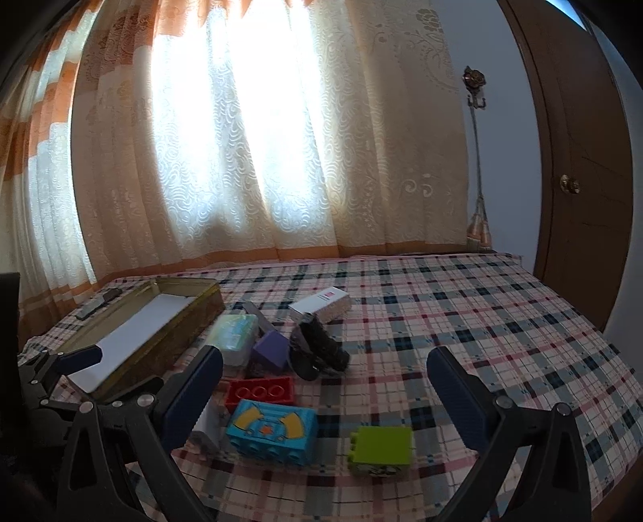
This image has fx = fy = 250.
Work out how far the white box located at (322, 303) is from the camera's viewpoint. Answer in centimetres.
roughly 33.2 centimetres
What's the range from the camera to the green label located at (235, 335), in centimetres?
roughly 25.2 centimetres
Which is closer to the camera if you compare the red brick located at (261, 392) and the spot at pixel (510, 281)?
the red brick located at (261, 392)
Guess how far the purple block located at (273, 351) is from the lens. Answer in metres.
roughly 0.253 metres
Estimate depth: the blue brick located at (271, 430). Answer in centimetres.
roughly 15.5 centimetres
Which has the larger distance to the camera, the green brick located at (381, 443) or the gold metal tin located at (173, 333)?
the gold metal tin
